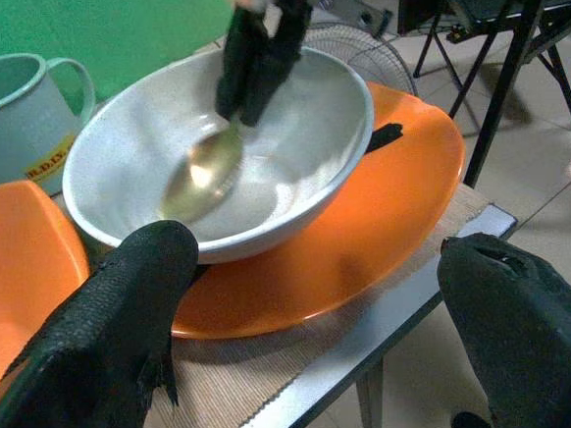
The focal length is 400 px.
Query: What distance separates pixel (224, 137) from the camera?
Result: 0.249 m
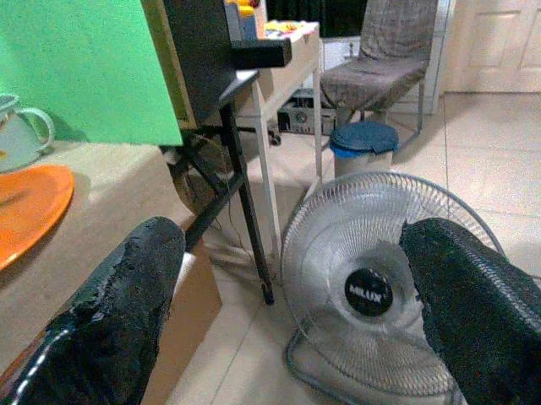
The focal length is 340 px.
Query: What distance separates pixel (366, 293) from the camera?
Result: 0.595 m
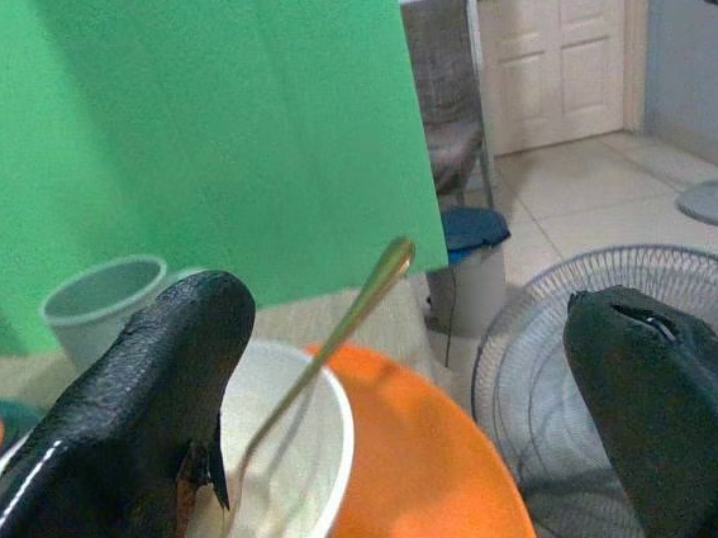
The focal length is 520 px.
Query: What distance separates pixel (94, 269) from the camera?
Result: 0.361 m
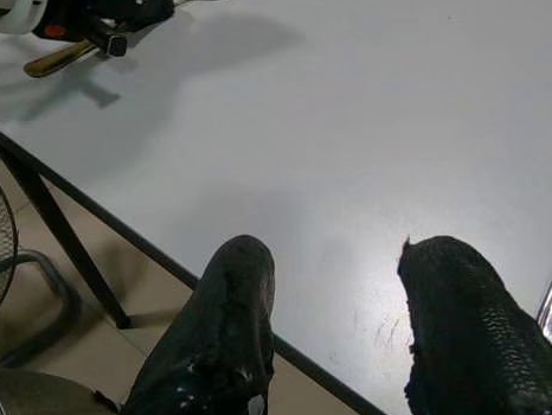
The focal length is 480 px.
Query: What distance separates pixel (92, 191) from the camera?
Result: 0.281 m
